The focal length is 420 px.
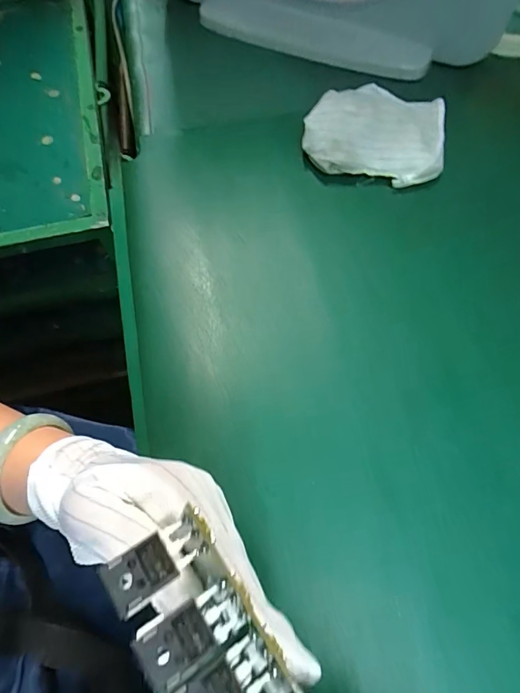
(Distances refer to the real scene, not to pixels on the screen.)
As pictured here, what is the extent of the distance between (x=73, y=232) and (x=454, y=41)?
452mm

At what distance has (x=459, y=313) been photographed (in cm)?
53.6

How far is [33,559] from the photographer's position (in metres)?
0.316

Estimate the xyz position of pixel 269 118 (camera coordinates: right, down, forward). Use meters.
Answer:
(0.009, -0.226, 0.420)

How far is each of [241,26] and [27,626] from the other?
1.898 feet

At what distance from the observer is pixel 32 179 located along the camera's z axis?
53.5cm

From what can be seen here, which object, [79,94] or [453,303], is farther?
[79,94]

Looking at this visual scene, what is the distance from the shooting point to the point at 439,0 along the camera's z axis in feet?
1.292

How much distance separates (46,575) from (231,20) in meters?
0.549

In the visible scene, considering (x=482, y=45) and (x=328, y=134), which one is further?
(x=482, y=45)

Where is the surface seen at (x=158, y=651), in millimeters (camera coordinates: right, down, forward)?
(-29, 88, 122)

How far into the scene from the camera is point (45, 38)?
64.4 centimetres

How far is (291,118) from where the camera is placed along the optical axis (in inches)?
16.22

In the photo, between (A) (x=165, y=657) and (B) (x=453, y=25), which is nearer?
(A) (x=165, y=657)

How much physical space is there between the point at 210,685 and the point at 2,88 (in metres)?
0.762

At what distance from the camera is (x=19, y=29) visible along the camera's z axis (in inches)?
25.80

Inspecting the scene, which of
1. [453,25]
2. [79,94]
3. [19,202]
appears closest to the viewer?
[453,25]

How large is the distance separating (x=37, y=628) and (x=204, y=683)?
252 millimetres

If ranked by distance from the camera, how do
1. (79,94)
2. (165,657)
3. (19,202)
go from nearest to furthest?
1. (165,657)
2. (19,202)
3. (79,94)

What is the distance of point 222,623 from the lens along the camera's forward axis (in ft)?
0.430

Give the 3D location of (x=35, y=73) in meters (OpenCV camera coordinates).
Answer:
(-0.323, -0.392, 0.606)

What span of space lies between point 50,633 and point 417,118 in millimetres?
502

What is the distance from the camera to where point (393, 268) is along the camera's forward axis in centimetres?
47.3
